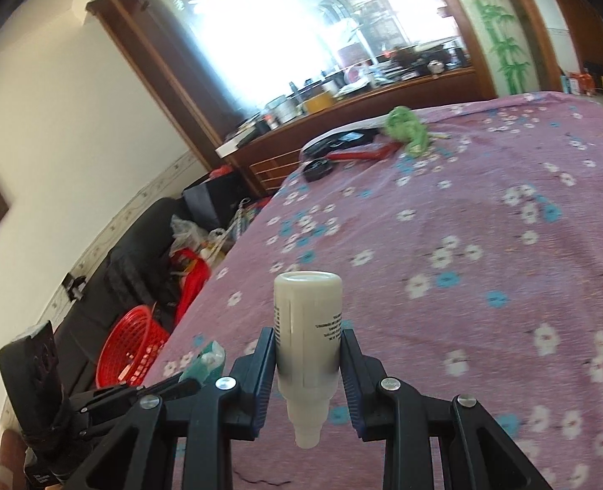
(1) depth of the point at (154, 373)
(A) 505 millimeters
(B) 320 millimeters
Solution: B
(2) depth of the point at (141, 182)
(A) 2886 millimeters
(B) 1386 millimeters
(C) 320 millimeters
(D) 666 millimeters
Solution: B
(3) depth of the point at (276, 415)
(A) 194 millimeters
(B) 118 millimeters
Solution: A
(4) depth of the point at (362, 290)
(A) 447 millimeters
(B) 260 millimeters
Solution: B
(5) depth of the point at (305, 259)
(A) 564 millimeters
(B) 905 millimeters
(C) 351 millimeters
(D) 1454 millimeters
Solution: C
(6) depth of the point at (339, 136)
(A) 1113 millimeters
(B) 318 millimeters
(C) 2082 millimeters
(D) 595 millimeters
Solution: D
